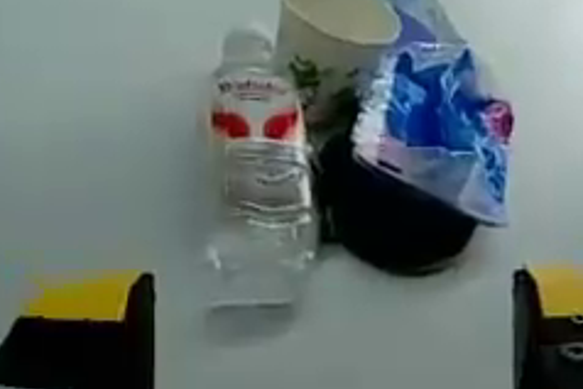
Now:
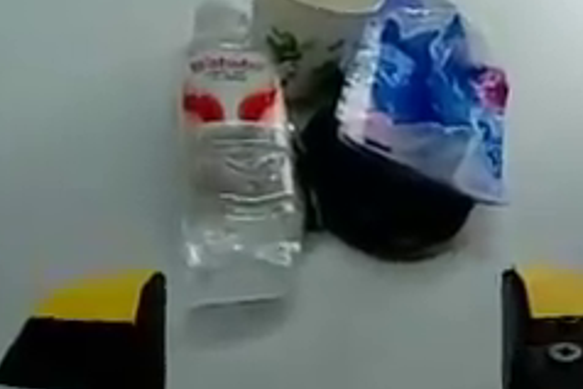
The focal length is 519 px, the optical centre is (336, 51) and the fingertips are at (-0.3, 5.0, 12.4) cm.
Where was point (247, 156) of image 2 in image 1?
[269, 170]
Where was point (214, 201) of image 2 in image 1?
[237, 210]
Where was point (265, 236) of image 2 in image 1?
[284, 243]
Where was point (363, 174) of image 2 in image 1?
[375, 193]
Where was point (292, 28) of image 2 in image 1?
[313, 56]
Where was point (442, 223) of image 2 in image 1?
[447, 241]
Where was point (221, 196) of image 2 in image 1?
[244, 205]
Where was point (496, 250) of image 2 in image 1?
[496, 269]
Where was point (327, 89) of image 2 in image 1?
[343, 113]
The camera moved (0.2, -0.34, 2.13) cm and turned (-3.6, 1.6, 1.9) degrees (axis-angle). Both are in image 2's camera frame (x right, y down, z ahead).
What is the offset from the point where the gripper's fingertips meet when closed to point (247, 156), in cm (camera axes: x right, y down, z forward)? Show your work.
Match in image 1: (269, 170)
Lens distortion: small
Corrected for the turn = (269, 170) rotated by (3.6, -1.6, -1.9) degrees = (259, 139)
Parallax in y = 139 − 156 = -17 px
Pixels from centre = 139 − 51 = 88 px
Depth = (focal length × move down − pixels from centre × move ahead) ÷ parallax = (519 × (-0.34) − 88 × 2.13) ÷ (-17) = (-176.46 − 187.44) ÷ (-17) = -363.9 ÷ (-17) = 21.4 cm
Right of the camera = (x − centre x) × depth ÷ focal length = (247 − 336) × 21.4 ÷ 519 = -3.7 cm
Down from the camera = (y − centre y) × depth ÷ focal length = (156 − 51) × 21.4 ÷ 519 = 4.3 cm
From the fingertips = (right, down, depth) − fingertips = (-3.7, 4.3, 21.4) − (-0.3, 5.0, 12.4) = (-3.4, -0.7, 9.0) cm
Is that point where the fingertips would close? no
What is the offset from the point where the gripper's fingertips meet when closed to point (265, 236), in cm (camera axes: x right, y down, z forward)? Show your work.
Match in image 1: (284, 243)
Lens distortion: too large to triangulate
Depth ≈ 22.0 cm
Right of the camera ≈ -3.1 cm
Down from the camera ≈ 8.3 cm
From the fingertips = (right, down, depth) − fingertips = (-3.1, 8.3, 22.0) − (-0.3, 5.0, 12.4) = (-2.8, 3.3, 9.6) cm
Is that point where the fingertips would close? no
